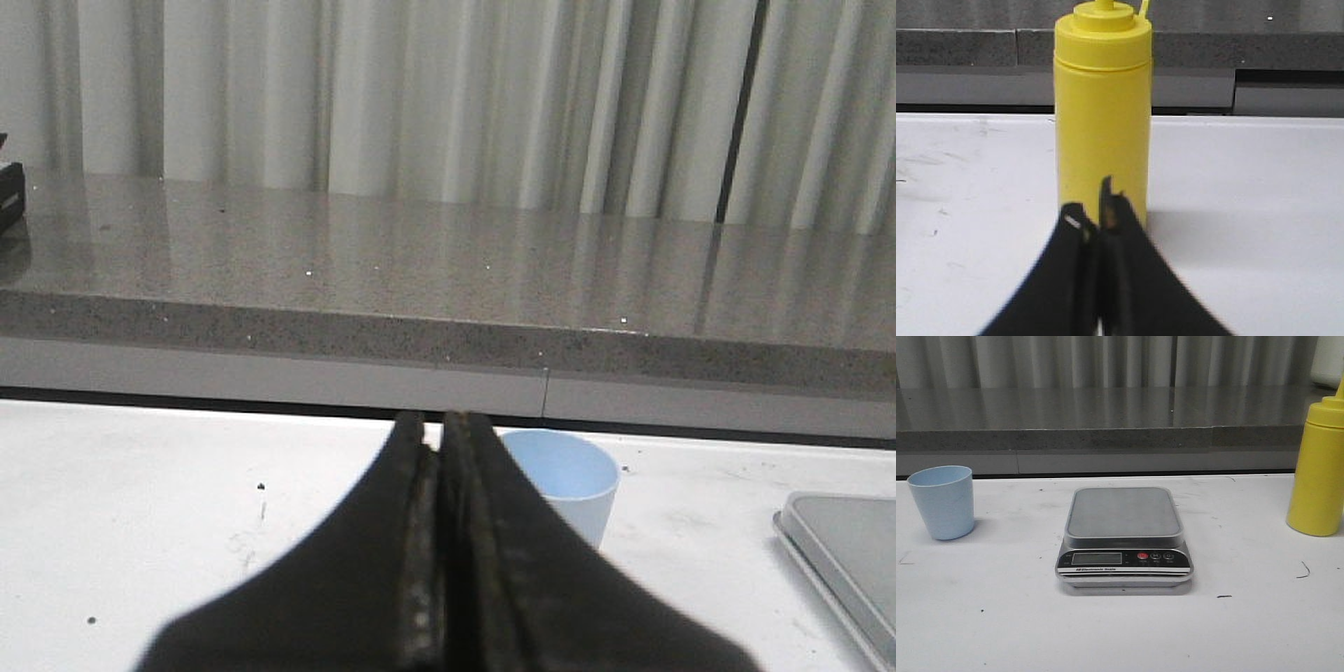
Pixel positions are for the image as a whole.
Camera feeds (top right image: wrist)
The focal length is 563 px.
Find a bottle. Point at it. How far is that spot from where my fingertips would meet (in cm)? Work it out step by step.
Where the fingertips would meet: at (1100, 243), depth ~ 11.7 cm
Bottle: at (1103, 114), depth ~ 33.6 cm
Forward = object depth - fingertip depth = 33.6 - 11.7 = 21.9 cm
Right of the fingertips ~ 0.7 cm
Down from the fingertips ~ -1.7 cm
Total distance = sqrt(forward**2 + right**2 + down**2) = sqrt(21.9**2 + 0.7**2 + (-1.7)**2) = 22.0 cm
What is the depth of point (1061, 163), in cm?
36.8
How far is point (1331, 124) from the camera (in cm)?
57.5
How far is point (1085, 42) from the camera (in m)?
0.322
